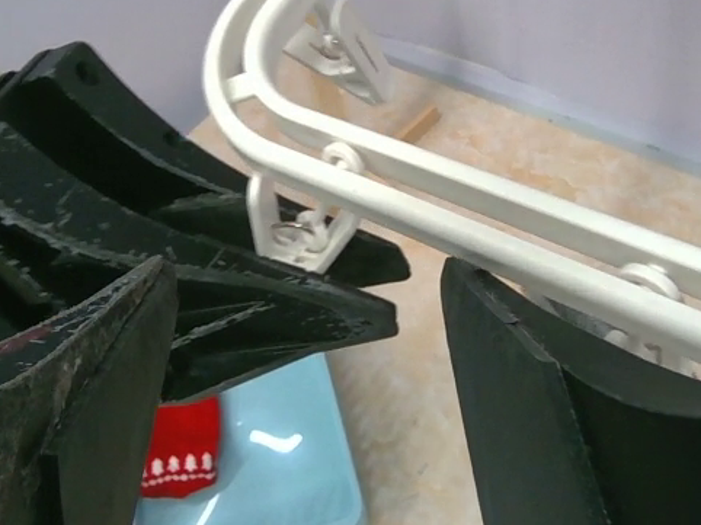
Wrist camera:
What distance is the clip at column 301, row 231 from the camera at? A rough figure will do. Tell me briefly.
Answer: About 18cm.
